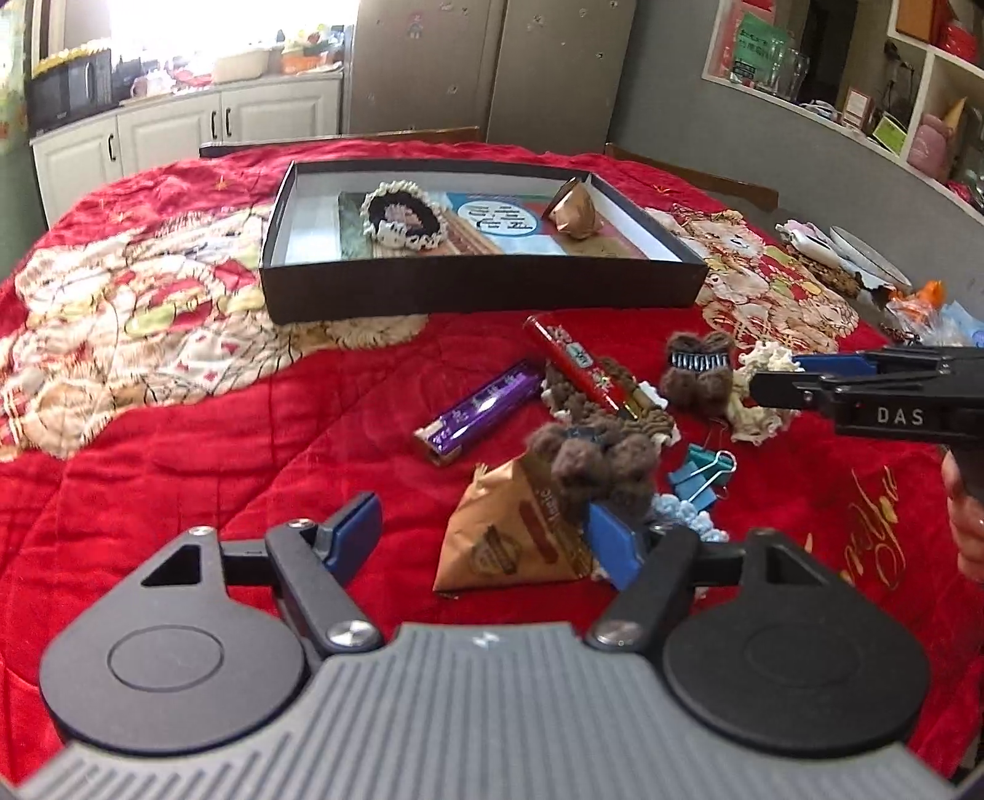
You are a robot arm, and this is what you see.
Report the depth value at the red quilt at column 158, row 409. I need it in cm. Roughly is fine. 19 centimetres
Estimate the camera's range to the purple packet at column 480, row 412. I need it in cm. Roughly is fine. 21 centimetres
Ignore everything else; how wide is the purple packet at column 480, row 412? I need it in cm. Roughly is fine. 2 centimetres
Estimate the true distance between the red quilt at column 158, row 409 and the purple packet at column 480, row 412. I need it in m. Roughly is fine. 0.17 metres
